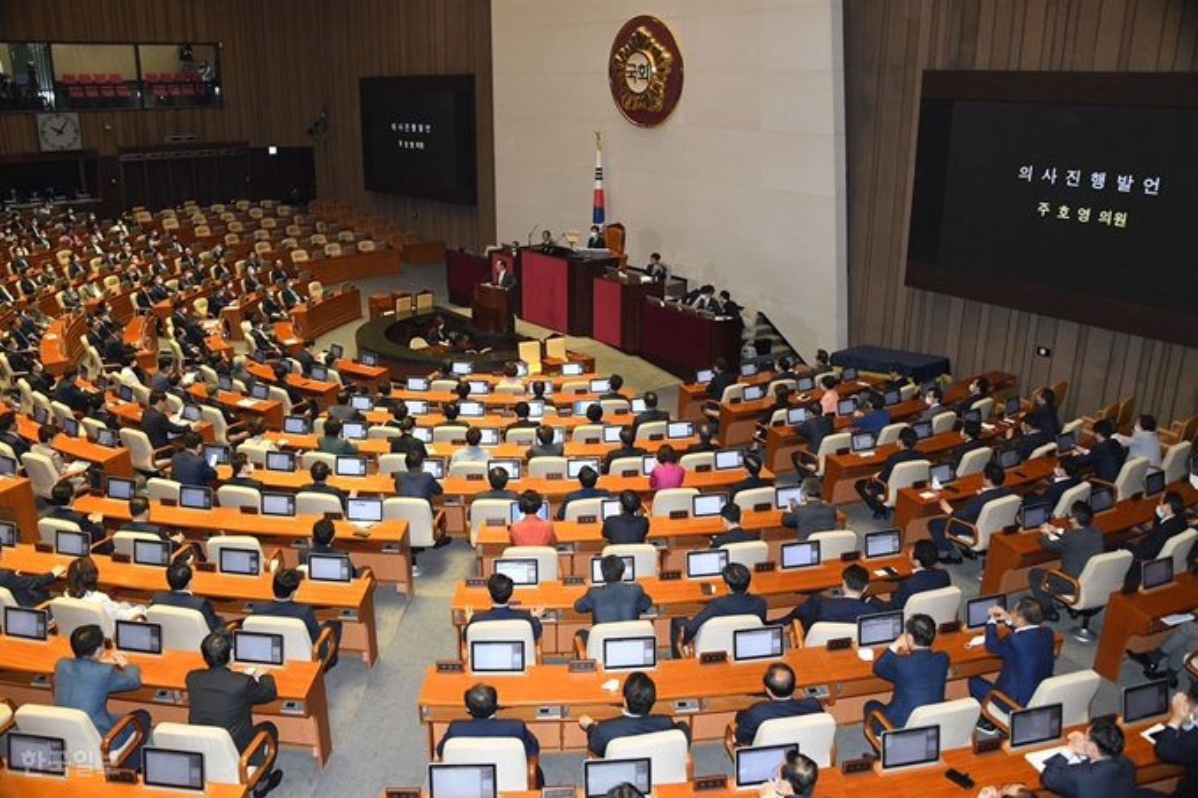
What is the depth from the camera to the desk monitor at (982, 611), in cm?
777.7
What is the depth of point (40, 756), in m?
5.996
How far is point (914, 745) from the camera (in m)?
6.094
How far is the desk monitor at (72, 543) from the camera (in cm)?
903.1
